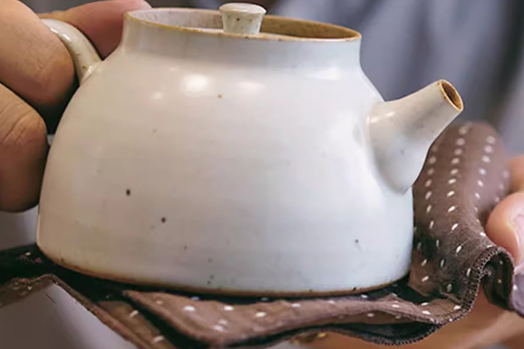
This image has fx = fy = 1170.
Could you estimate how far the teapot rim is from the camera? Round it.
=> ~38 cm
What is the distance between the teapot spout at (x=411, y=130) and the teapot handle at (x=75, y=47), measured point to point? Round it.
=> ~11 cm
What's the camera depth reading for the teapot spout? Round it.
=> ~34 cm
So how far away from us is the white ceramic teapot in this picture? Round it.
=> ~32 cm
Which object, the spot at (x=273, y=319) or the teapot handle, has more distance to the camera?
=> the teapot handle
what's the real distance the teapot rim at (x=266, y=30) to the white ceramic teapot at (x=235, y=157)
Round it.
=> ~8 cm
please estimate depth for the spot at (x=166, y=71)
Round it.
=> ~33 cm
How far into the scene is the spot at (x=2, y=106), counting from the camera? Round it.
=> ~37 cm
